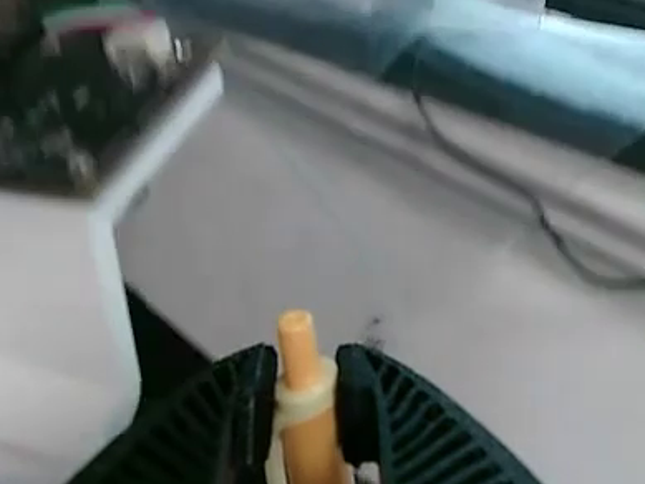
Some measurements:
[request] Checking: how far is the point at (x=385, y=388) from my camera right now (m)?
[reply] 0.124 m
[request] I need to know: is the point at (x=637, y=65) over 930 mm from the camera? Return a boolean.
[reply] False
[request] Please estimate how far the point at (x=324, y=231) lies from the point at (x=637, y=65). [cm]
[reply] 23.6 cm
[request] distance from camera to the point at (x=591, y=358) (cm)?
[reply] 39.6 cm
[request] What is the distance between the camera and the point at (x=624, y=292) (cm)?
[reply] 37.0 cm
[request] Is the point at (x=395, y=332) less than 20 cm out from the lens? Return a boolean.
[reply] False
